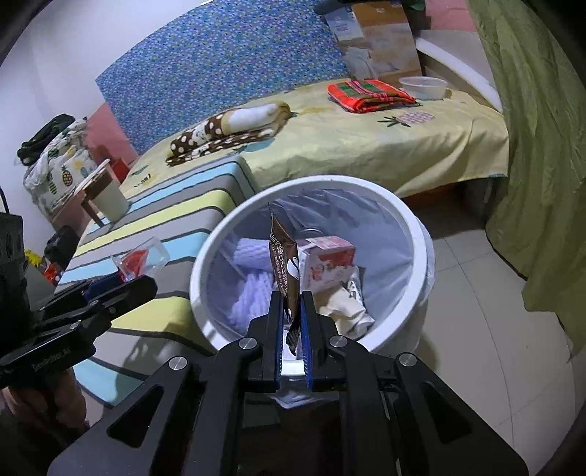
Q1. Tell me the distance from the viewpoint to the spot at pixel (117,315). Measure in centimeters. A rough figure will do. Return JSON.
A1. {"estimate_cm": 11}

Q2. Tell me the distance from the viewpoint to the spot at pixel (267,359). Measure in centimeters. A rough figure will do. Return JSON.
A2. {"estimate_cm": 7}

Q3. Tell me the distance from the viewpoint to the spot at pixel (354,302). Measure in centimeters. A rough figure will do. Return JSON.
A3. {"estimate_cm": 23}

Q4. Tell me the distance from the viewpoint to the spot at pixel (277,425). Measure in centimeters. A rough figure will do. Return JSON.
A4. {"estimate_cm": 33}

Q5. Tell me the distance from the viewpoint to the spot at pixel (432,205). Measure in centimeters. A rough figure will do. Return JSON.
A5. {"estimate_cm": 85}

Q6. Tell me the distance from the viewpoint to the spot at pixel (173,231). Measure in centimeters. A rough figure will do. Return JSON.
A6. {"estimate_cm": 33}

